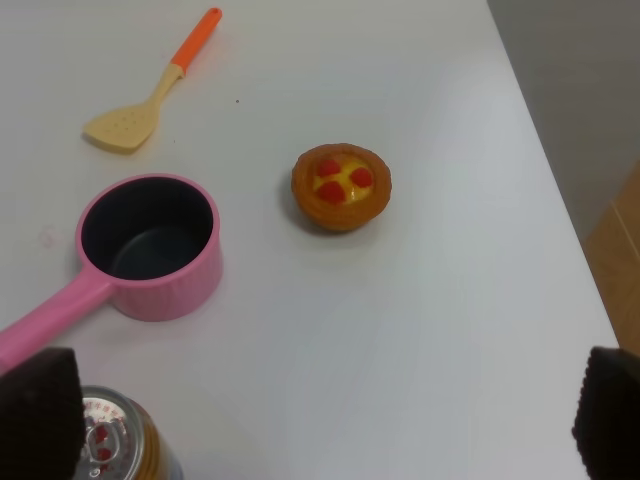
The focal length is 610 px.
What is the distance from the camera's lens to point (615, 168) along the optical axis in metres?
1.15

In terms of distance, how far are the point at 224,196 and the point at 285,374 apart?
162 mm

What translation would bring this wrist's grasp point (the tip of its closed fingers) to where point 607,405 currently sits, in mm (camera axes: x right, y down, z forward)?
(49, 0, -8)

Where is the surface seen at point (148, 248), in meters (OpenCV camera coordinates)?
(-0.125, 0.006, 0.440)

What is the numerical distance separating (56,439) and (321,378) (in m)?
0.30

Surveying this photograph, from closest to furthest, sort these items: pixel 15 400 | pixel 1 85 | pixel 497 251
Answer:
pixel 15 400 → pixel 497 251 → pixel 1 85

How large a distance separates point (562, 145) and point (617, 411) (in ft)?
3.60

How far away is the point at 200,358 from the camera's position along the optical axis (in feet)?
1.31

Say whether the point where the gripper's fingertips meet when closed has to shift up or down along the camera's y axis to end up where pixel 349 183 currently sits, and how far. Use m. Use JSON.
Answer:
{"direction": "up", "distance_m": 0.072}

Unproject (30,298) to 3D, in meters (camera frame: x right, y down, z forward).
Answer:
(-0.199, 0.039, 0.419)

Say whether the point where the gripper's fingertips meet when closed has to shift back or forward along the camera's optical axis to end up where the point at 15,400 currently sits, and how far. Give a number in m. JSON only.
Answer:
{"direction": "back", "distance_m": 0.026}

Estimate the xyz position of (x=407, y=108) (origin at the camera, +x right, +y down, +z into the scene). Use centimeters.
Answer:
(7.9, -12.3, 56.8)

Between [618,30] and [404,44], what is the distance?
0.48 metres

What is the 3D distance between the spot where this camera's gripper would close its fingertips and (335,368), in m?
0.29

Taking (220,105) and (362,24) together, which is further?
(362,24)

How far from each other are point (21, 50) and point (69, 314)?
349 mm

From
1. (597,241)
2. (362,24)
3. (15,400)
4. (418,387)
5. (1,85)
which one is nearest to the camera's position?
(15,400)

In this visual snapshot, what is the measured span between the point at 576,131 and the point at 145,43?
791 mm

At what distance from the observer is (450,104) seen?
575 millimetres

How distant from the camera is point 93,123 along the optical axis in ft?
1.69

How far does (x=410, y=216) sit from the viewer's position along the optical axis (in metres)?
0.49

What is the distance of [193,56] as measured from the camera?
58.2 cm

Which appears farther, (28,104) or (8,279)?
(28,104)

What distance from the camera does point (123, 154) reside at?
0.51 m

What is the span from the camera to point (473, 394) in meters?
0.40

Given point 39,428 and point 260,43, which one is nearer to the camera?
point 39,428

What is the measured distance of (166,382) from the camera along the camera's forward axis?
1.275 ft
